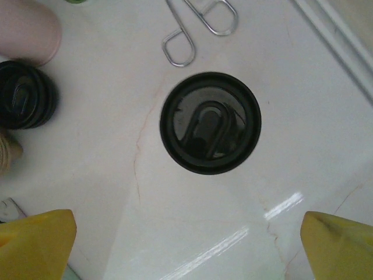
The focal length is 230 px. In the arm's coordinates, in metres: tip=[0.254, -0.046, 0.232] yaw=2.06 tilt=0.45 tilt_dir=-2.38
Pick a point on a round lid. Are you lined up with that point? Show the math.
Round lid: at (210, 122)
Spot straight below the gripper: (203, 175)
Offset right in the image ≈ 0.006 m
Offset up in the image ≈ 0.045 m
Image right, in the arm's axes = (cos(yaw), sin(yaw)) = (cos(2.06), sin(2.06)) = (-0.470, 0.883)
Image up, in the arm's axes = (-sin(yaw), cos(yaw)) = (-0.883, -0.470)
Move = offset right · image right + offset up · image up = 0.006 · (-0.470, 0.883) + 0.045 · (-0.883, -0.470) = (-0.043, -0.016) m
Goal = tip + move = (0.254, -0.046) + (-0.043, -0.016) = (0.211, -0.062) m
Distance to move = √((-0.043)² + (-0.016)²) = 0.046 m
Lined up (within 0.02 m)? 0.046 ≥ 0.02, so no
